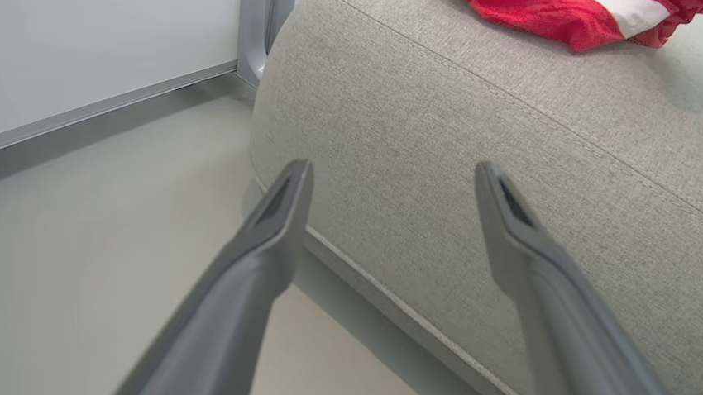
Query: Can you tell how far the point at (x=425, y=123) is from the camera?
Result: Estimated at 11.1 inches.
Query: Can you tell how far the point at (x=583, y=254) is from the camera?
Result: Estimated at 9.8 inches.
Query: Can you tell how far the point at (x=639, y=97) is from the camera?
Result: Estimated at 10.2 inches.
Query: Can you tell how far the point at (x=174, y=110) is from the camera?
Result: Estimated at 25.0 inches.
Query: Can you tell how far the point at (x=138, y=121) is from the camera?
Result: Estimated at 23.6 inches.
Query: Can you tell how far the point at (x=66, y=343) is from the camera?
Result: Estimated at 15.6 inches.
